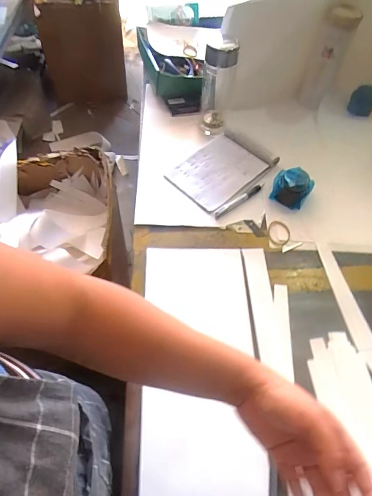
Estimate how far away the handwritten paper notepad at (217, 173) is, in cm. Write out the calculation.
Edges: (165, 177), (270, 165)
Physical size parallel to the image plane: about 22.9 cm
Size in the image = sqrt((270 - 165)^2 + (177 - 165)^2) = 106 px
Focal length: about 360 px
Depth = focal length * physical size / size in the image = 360 * 22.9 / 106 = 77.8 cm
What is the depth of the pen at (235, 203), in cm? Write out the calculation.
Edges: (214, 216), (263, 185)
Physical size parallel to the image plane: about 11.6 cm
Size in the image = sqrt((263 - 214)^2 + (216 - 185)^2) = 58 px
Depth = focal length * physical size / size in the image = 360 * 11.6 / 58 = 72.0 cm
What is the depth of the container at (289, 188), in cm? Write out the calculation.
Edges: (301, 167), (282, 205)
Physical size parallel to the image plane: about 8.3 cm
Size in the image = sqrt((301 - 282)^2 + (205 - 167)^2) = 42 px
Depth = focal length * physical size / size in the image = 360 * 8.3 / 42 = 71.1 cm
